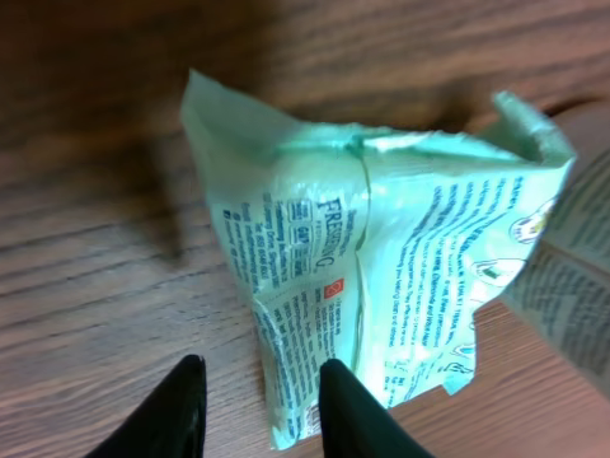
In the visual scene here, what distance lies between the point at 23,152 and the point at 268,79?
5.3cm

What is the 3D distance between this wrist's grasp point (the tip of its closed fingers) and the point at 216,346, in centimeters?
3.7

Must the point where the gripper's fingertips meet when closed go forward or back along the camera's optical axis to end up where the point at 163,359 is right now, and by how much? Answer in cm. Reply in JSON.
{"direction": "forward", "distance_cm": 2.7}

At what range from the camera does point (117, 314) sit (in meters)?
0.107

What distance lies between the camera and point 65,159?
0.081 m

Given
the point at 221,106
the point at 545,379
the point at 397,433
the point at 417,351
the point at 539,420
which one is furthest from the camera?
the point at 539,420

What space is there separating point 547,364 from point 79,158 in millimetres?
227

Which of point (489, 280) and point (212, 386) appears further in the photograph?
point (212, 386)

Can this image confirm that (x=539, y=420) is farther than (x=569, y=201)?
Yes

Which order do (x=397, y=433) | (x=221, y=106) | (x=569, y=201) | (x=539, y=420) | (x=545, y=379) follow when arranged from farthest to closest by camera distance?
(x=539, y=420) > (x=545, y=379) > (x=569, y=201) > (x=221, y=106) > (x=397, y=433)

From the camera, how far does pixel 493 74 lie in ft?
0.360

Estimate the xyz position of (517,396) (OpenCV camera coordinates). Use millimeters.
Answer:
(109, 86, 223)

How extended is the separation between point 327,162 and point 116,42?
46 millimetres

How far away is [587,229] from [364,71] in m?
0.063

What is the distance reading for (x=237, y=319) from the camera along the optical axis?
124mm

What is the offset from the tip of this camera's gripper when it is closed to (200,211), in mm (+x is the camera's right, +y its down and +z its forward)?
(-17, -39, 5)

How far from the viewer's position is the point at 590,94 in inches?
4.96

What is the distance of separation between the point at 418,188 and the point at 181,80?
0.176ft

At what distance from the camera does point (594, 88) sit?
125 millimetres

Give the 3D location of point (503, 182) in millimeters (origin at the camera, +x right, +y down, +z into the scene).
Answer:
(41, -10, 90)

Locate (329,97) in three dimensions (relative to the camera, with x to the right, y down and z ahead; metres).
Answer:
(0.006, -0.030, 0.096)

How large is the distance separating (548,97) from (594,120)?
0.013 meters

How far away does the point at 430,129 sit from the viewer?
0.112 metres

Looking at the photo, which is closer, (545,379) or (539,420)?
(545,379)

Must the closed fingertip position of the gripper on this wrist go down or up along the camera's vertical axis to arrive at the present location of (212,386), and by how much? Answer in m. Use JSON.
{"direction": "down", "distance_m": 0.018}

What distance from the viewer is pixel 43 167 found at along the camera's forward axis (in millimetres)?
81

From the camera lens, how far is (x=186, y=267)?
10.7 centimetres
